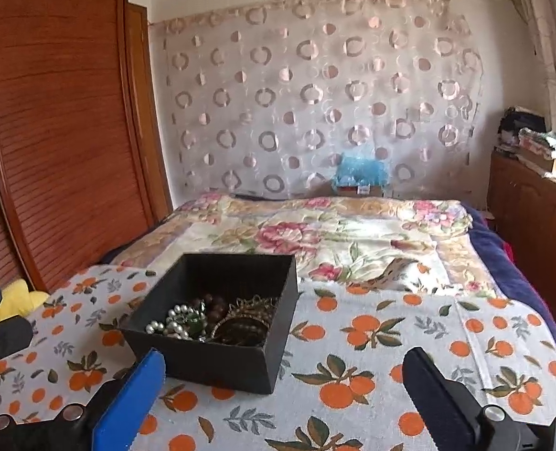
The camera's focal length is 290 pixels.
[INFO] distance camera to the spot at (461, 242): 0.96 meters
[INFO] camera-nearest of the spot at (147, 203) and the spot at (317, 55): the spot at (147, 203)
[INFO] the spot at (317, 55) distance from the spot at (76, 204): 1.67 meters
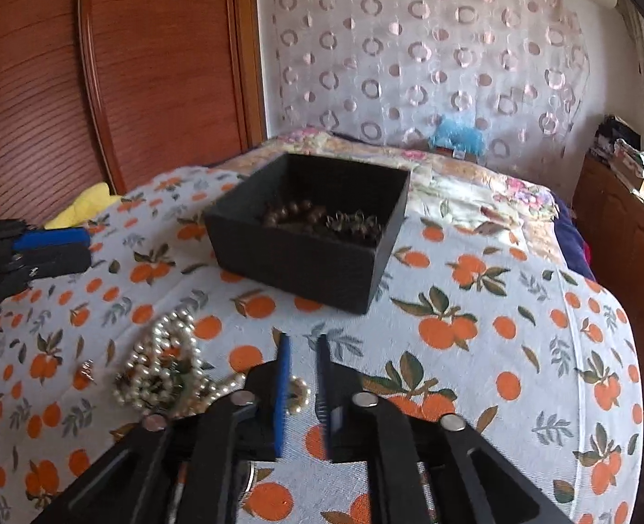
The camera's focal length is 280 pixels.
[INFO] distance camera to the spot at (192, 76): 0.86 meters
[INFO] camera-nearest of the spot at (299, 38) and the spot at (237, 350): the spot at (237, 350)
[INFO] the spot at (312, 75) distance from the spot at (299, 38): 0.33 meters
